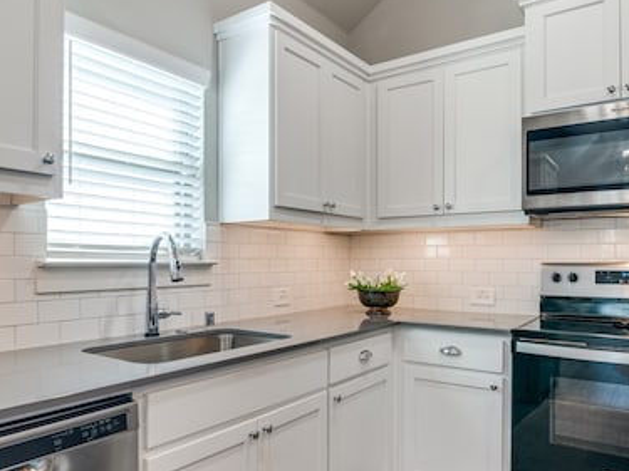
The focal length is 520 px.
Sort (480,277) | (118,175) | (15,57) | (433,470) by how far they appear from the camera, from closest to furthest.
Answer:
(15,57) < (118,175) < (433,470) < (480,277)

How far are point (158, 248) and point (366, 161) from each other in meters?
1.40

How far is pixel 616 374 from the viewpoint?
2083 millimetres

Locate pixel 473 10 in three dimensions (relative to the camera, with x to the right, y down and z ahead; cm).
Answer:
(92, -130, 316)

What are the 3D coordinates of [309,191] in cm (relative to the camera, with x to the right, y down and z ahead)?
(-3, -21, 262)

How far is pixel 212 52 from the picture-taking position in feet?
8.35

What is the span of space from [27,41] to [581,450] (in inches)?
97.7

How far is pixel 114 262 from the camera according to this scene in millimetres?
1992

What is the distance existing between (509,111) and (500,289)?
38.1 inches

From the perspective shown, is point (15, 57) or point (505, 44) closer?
point (15, 57)

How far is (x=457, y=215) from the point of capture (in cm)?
285

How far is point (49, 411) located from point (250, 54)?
184cm

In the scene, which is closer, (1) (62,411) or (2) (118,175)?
(1) (62,411)

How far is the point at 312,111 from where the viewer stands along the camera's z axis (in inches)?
105

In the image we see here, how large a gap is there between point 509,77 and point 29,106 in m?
2.23

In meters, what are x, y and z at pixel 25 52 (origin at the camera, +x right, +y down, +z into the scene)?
(-0.79, -0.50, 1.43)

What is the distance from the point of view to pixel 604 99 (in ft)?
7.81

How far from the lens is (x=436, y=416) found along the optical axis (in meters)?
2.50

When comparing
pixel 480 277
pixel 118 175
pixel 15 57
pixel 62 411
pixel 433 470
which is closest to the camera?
pixel 62 411

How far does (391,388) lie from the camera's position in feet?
8.43

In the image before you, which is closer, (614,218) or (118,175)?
(118,175)

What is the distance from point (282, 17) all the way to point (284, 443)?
1853 millimetres

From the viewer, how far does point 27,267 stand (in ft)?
5.66
